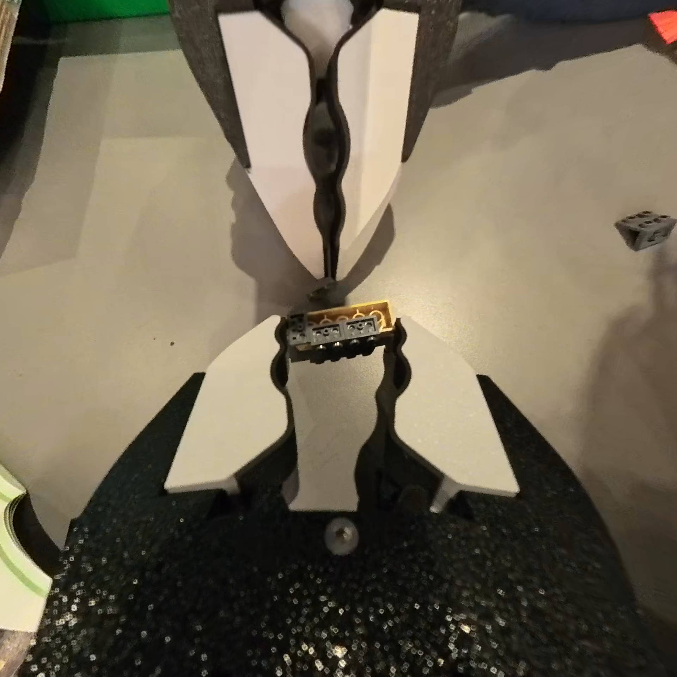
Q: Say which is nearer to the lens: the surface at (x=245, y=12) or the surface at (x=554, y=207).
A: surface at (x=245, y=12)
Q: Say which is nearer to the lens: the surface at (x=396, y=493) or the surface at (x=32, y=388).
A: surface at (x=396, y=493)
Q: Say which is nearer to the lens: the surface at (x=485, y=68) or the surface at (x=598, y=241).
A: surface at (x=598, y=241)
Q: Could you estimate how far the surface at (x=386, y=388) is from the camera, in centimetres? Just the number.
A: 13.8
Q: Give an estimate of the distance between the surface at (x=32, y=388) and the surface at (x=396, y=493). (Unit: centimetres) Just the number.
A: 19.8
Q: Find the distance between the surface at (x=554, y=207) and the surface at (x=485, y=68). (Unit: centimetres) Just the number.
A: 11.6
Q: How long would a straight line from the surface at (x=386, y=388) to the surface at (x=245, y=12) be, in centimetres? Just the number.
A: 14.5
